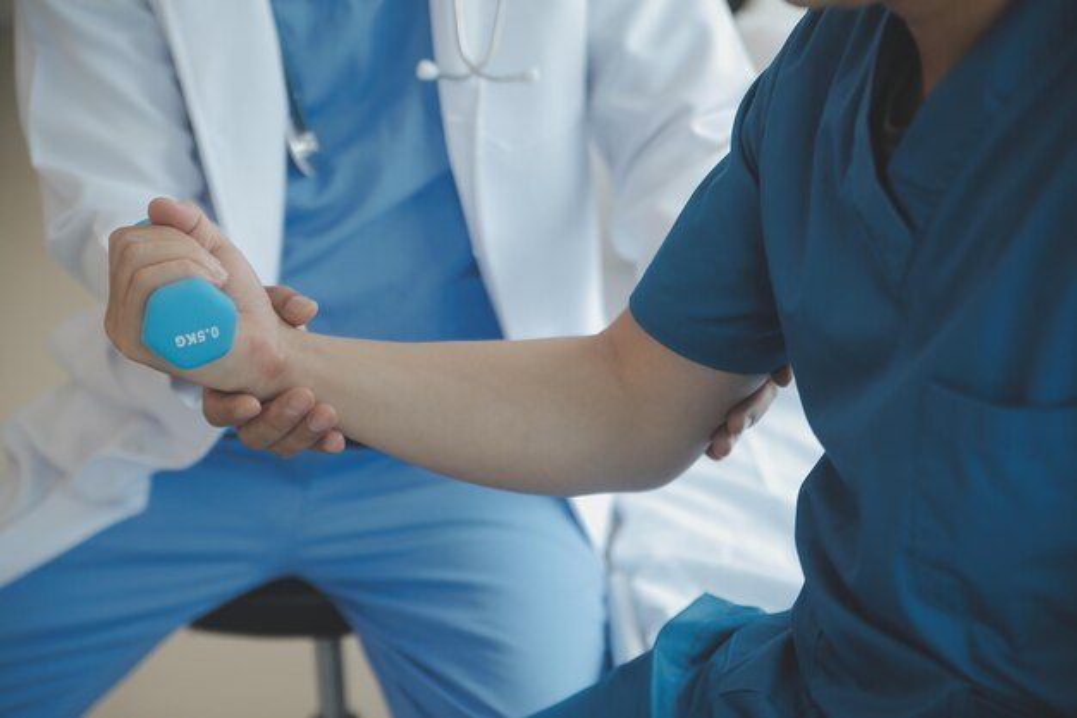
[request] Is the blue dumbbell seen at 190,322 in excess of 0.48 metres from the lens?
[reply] Yes.
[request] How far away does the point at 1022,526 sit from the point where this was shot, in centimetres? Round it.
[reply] Approximately 91 centimetres.
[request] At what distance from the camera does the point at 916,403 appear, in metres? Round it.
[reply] Approximately 0.93 metres.
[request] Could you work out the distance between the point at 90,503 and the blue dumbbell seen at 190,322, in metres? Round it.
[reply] Approximately 0.34 metres.
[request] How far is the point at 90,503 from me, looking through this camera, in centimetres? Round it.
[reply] Approximately 140 centimetres.
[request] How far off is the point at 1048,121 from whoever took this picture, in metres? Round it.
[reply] Approximately 0.90 metres.
